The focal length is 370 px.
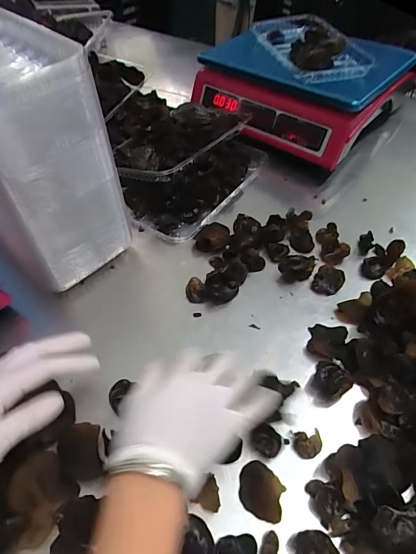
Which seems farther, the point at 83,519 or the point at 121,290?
the point at 121,290

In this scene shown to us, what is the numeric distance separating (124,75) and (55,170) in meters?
0.43

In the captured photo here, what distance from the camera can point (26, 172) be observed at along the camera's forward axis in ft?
1.06

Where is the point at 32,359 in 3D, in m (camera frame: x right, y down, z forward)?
(-0.142, 0.067, 0.297)

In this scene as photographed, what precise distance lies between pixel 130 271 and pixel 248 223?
0.17 m

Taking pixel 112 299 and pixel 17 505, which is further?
pixel 112 299

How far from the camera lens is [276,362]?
0.39m

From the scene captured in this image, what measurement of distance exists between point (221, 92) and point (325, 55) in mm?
172

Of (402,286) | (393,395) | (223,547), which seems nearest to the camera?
(223,547)

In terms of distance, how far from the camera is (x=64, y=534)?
0.28 m

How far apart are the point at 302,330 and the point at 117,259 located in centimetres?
24.8

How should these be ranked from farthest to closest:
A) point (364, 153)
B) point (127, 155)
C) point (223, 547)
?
point (364, 153) → point (127, 155) → point (223, 547)

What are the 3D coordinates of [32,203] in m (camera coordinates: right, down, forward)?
(-0.166, -0.069, 0.347)

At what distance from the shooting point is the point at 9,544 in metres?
0.28

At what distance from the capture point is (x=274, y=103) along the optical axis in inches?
23.10

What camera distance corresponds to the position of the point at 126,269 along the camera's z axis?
1.585 feet

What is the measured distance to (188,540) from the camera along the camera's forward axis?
0.943ft

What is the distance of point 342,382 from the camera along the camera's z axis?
1.183 ft

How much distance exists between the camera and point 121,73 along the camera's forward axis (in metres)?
0.67

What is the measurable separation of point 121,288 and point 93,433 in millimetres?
183

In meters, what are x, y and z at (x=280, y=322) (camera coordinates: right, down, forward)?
(0.083, 0.052, 0.422)

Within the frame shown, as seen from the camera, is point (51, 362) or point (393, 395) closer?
point (51, 362)

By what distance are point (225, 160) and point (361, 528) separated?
0.47 meters
